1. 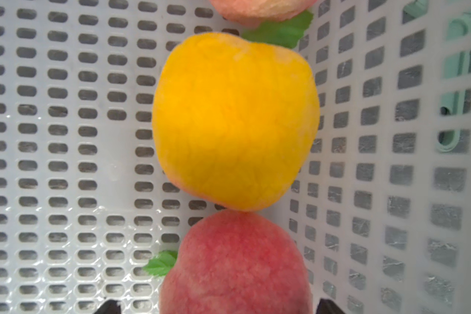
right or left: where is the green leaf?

Left.

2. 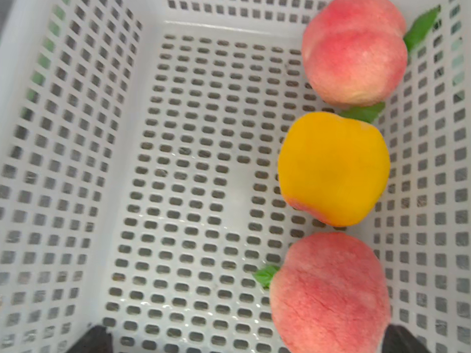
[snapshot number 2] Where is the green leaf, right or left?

Right.

